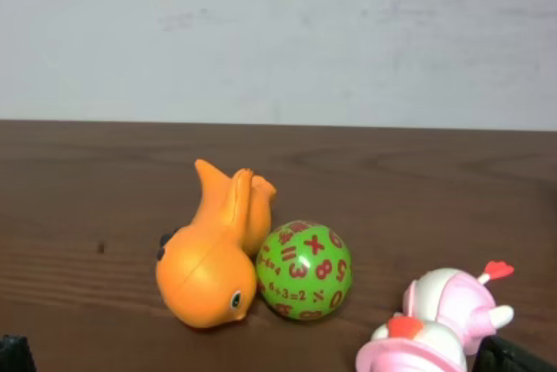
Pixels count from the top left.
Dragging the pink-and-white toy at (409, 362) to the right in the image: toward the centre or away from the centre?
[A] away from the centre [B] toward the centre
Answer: A
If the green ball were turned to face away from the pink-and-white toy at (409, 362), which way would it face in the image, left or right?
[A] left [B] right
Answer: A
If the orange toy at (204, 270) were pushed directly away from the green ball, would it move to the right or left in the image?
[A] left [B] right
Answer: A
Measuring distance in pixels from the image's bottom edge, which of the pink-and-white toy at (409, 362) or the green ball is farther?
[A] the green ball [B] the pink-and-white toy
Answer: A
